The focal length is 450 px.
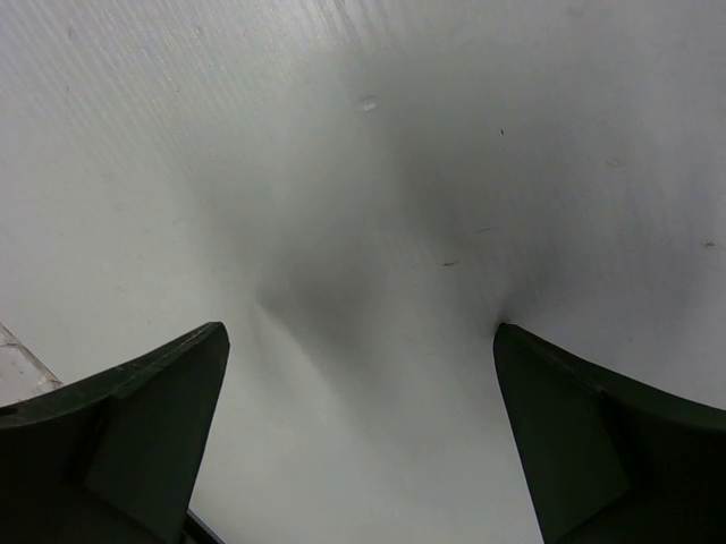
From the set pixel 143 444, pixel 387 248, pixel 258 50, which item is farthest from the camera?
pixel 387 248

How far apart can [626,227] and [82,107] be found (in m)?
0.163

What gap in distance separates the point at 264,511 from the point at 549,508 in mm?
209

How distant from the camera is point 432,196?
127 millimetres

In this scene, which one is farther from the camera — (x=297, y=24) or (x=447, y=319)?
(x=447, y=319)

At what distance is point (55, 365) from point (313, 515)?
161 millimetres

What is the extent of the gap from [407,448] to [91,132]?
0.172 m

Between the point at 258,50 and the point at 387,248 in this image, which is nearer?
the point at 258,50

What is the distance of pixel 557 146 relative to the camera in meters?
0.111

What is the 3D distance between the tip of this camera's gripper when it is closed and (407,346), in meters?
0.023

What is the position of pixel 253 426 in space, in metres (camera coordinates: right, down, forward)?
(-0.051, 0.076, 0.216)

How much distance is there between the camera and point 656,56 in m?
0.096

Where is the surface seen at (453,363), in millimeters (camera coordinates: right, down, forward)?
(34, 34, 162)

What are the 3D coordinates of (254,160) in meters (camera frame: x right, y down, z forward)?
(-0.031, -0.033, 0.133)

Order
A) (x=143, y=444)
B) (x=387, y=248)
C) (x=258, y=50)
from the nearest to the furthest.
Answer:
(x=143, y=444) < (x=258, y=50) < (x=387, y=248)

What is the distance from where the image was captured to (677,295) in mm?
127

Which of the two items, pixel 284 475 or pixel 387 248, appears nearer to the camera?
pixel 387 248

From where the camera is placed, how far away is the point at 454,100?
0.111 meters

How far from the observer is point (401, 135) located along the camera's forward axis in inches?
4.69

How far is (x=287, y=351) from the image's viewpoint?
17.9 cm

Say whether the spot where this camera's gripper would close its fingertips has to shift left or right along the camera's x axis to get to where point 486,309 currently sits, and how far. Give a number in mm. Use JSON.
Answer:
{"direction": "right", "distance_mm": 41}

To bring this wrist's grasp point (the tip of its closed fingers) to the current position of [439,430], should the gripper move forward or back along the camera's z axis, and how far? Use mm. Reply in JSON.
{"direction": "forward", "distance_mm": 36}

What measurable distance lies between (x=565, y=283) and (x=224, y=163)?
109 millimetres

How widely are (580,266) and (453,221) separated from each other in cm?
3.9

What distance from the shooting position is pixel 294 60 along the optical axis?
0.114 metres

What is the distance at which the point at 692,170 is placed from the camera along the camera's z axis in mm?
107

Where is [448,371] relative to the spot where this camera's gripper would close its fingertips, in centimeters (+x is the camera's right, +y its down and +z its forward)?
(3.3, 1.6, 1.5)
